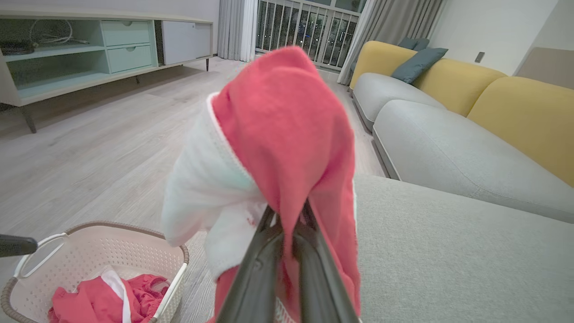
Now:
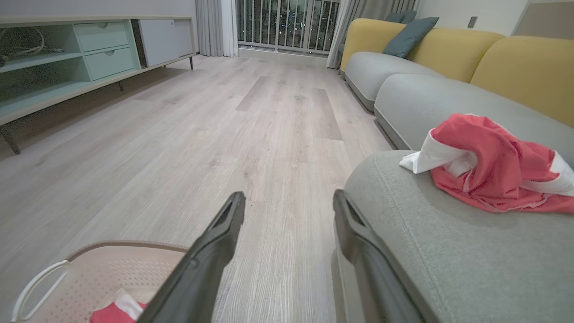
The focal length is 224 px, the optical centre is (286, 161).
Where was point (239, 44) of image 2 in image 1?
[256, 51]
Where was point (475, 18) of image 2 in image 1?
[482, 53]
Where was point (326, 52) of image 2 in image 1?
[339, 68]
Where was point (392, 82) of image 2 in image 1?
[390, 107]
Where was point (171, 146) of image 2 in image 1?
[175, 142]
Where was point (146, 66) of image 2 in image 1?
[163, 64]
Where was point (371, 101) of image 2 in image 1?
[371, 122]
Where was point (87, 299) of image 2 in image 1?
[78, 269]
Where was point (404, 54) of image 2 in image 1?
[411, 80]
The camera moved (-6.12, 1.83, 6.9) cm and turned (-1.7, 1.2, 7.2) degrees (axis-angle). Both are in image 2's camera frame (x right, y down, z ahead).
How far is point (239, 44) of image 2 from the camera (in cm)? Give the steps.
Match in image 1: (256, 51)
Lens distortion: small
Without the rotation = (256, 51) rotated by (1.7, -1.2, -7.2) degrees = (236, 47)
Parallax in x = 236 - 239 = -3 px, too small to triangulate
Depth ≈ 381.5 cm
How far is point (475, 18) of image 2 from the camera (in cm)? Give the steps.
Match in image 1: (482, 53)
Lens distortion: too large to triangulate
Depth ≈ 195.4 cm
